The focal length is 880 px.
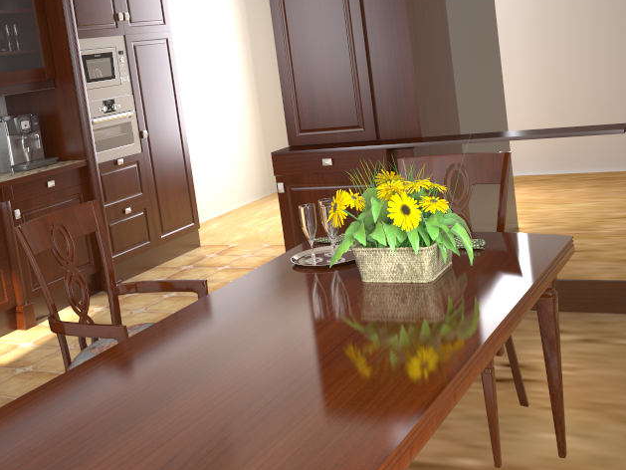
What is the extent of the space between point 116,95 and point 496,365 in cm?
307

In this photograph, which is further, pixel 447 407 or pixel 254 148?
pixel 254 148

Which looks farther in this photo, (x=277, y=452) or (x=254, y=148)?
(x=254, y=148)

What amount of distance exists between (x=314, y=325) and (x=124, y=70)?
410 cm

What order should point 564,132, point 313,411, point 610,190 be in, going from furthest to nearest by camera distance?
point 610,190
point 564,132
point 313,411

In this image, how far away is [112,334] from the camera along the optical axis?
2.20 metres

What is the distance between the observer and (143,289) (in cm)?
261

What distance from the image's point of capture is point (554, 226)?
18.3 feet

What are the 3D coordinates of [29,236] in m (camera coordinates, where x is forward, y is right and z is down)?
(2.34, -0.76, 0.00)

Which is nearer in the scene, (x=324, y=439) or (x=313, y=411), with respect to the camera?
(x=324, y=439)

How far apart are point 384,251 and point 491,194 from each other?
334cm

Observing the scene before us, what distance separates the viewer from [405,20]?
4131 mm

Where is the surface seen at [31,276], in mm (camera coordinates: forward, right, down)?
(4829, -1554, 228)

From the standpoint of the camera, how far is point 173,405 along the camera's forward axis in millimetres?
1470

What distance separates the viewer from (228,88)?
24.9 feet

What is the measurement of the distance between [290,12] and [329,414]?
3318 mm

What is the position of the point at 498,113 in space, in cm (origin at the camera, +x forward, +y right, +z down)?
(537, 113, -74)

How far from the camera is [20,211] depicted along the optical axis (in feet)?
15.6

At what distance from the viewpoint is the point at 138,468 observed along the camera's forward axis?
1.26m

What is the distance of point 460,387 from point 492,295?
41 cm

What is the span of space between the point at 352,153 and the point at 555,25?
357cm

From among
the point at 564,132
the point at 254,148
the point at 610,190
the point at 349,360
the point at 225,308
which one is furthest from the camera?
the point at 254,148

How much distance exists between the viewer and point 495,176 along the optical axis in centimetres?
251
